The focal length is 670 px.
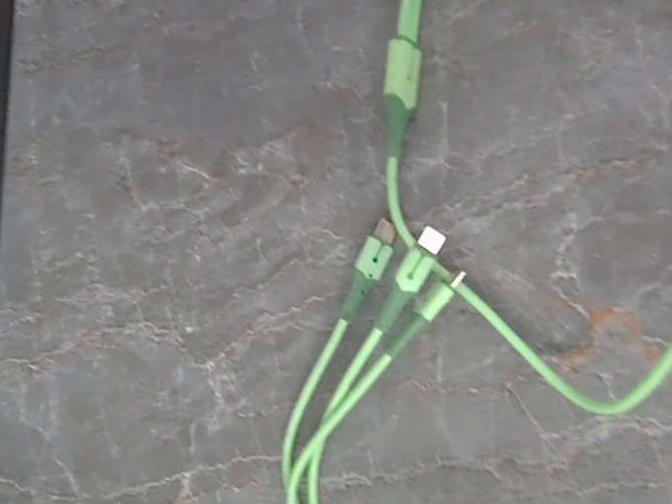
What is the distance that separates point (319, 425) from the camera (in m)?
0.257

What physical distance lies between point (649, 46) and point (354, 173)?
114 mm

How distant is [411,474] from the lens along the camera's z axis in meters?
0.245

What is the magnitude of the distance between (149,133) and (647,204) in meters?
0.201

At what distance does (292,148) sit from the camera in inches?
10.83

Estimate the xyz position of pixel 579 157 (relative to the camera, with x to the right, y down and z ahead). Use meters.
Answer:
(0.089, -0.031, 0.243)

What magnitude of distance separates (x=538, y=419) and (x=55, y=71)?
9.83 inches

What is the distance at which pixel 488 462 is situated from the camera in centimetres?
23.8

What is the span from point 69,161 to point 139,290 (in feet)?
0.213

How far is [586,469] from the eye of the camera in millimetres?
228

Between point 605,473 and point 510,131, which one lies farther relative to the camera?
point 510,131

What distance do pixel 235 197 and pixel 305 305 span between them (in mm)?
52

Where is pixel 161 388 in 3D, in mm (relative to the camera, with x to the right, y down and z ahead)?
(-72, 55, 278)

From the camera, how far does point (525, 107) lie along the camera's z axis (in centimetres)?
25.1

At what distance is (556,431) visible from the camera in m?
0.233

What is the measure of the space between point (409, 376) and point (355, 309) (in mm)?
32

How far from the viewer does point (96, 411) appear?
0.285 meters

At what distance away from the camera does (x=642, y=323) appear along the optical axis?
0.230 metres

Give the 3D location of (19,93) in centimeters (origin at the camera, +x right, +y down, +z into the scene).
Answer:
(-14.2, -6.5, 31.4)
